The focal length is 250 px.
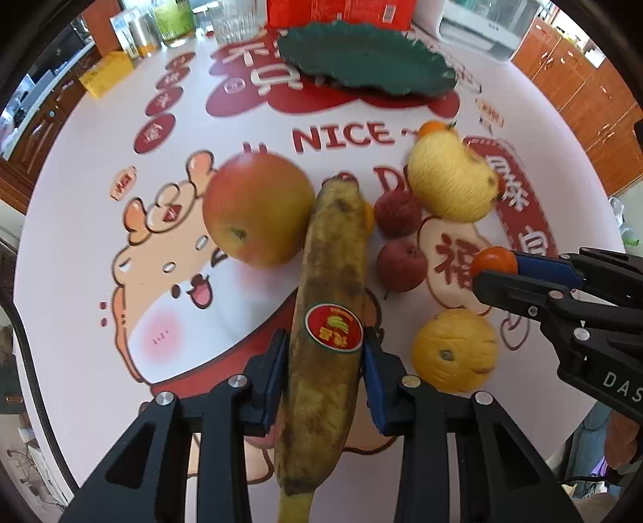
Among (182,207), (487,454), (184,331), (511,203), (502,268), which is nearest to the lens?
(487,454)

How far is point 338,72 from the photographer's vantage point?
18.5 centimetres

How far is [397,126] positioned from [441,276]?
5.98 inches

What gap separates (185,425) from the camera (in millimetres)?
61

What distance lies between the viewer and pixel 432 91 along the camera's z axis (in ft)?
0.639

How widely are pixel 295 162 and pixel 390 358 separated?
0.162m

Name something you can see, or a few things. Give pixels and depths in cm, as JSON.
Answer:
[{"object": "large apple", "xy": [257, 209], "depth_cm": 11.5}, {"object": "brown-spotted banana", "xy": [328, 290], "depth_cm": 10.2}]

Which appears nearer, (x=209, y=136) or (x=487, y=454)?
(x=487, y=454)

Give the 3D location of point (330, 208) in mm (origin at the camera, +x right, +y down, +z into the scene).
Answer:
(5, -31, 117)

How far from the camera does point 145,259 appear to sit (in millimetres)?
161

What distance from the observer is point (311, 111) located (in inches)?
8.00

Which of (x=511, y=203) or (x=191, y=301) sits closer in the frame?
(x=191, y=301)

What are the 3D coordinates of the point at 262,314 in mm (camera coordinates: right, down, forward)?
(-37, 27, 156)

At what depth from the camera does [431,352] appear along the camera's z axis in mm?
116

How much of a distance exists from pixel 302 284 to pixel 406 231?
9.0 cm

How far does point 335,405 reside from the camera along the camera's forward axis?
0.087 m

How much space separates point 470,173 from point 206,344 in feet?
0.680

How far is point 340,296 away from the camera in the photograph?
0.336 feet
